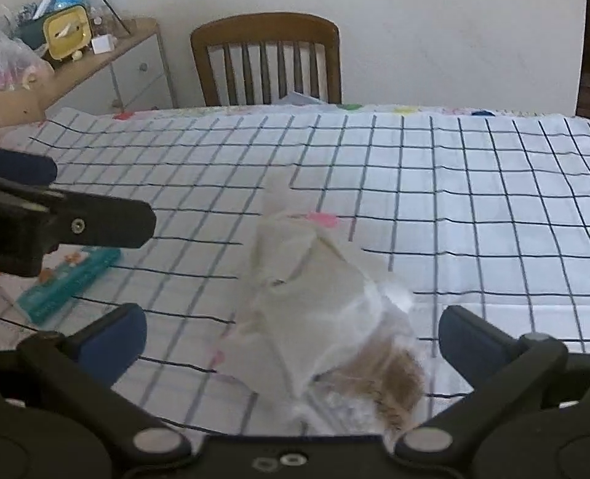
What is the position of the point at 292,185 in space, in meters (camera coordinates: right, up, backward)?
(-0.003, 0.060, -0.509)

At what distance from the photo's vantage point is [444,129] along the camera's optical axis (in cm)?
56.8

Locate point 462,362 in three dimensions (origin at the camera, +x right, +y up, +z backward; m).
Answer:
(0.045, -0.034, -0.114)

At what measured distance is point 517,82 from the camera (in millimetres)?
1210

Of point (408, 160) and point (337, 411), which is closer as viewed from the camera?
point (337, 411)

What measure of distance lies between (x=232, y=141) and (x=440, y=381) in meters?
0.437

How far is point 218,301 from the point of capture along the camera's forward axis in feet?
1.245

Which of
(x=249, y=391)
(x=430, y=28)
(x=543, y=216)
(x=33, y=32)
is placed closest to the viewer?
(x=249, y=391)

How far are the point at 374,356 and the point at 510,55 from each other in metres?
1.243

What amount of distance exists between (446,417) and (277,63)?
128.0 centimetres

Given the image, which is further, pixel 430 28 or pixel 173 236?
pixel 430 28

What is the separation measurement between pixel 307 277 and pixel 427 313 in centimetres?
13.7

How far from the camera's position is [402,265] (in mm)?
386

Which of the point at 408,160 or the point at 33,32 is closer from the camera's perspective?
the point at 408,160

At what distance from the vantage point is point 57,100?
34.23 inches

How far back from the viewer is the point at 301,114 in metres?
0.653

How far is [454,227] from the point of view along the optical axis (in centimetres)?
41.7

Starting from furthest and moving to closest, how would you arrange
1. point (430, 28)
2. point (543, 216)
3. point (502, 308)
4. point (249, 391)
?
point (430, 28) → point (543, 216) → point (502, 308) → point (249, 391)

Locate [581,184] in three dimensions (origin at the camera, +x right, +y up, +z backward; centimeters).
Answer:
(32.1, 5.6, -44.0)

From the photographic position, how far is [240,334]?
0.256m

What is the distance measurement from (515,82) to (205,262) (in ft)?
3.933

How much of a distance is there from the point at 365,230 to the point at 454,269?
95 mm

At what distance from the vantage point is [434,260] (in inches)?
15.19
